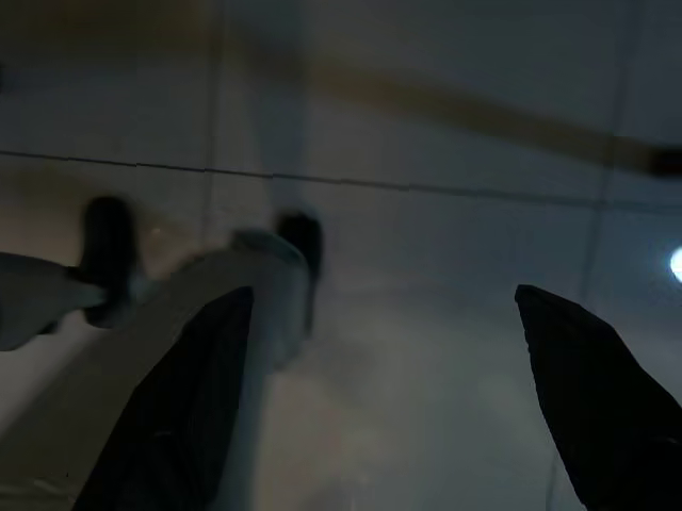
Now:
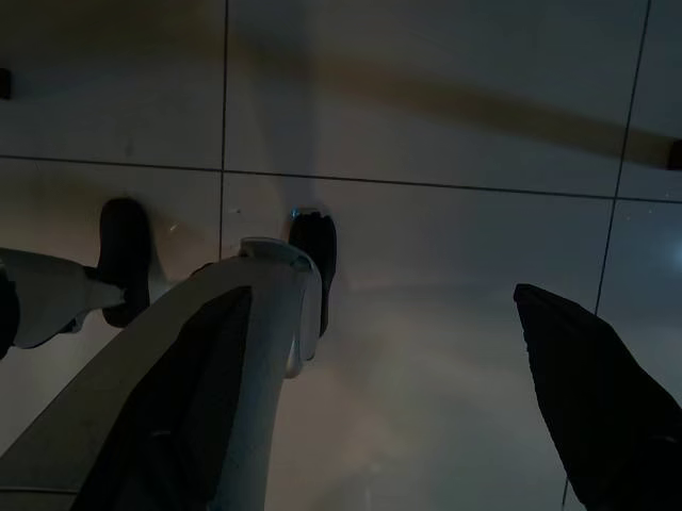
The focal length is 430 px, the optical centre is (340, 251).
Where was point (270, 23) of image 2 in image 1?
[259, 24]
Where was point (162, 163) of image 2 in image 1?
[148, 162]
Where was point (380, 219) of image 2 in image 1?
[368, 222]
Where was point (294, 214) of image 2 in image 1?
[281, 216]
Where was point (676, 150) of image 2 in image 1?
[658, 158]
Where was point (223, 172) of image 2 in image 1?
[210, 172]
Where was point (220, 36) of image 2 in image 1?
[209, 36]
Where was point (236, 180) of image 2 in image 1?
[223, 180]
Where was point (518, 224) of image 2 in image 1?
[504, 228]
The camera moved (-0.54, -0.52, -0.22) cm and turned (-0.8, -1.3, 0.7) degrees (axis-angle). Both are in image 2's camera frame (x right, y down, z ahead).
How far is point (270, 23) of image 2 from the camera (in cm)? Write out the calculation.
Same point in image 1: (259, 24)
Lens distortion: small
Without the rotation = (259, 24) rotated by (0.8, 1.3, -0.7) degrees = (266, 18)
Shift in y = 18 - 23 = -5 px, too small to triangulate
Depth by eye ≈ 58.3 cm
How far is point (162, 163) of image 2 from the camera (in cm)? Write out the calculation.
Same point in image 1: (148, 162)
Lens distortion: small
Without the rotation = (148, 162) rotated by (0.8, 1.3, -0.7) degrees = (158, 159)
Shift in x = 158 - 162 = -4 px, too small to triangulate
Depth by eye ≈ 60.7 cm
